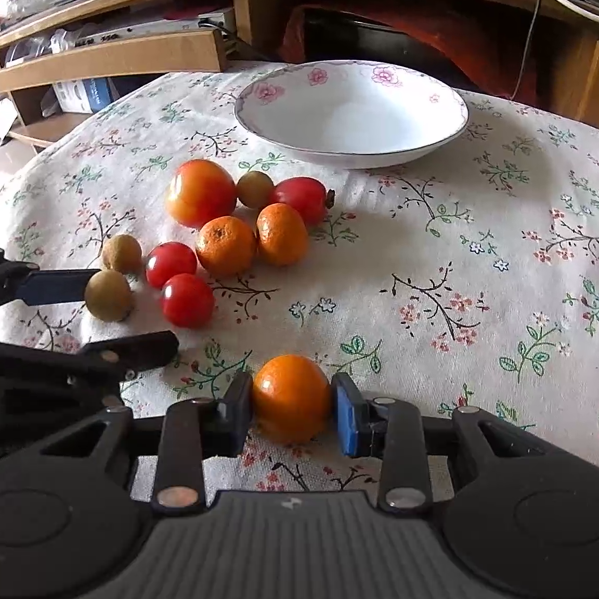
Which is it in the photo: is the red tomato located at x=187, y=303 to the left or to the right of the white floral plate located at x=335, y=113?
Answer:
left
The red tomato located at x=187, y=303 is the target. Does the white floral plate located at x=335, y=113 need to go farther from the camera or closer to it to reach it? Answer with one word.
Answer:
closer
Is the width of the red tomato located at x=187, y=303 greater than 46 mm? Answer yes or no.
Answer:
no
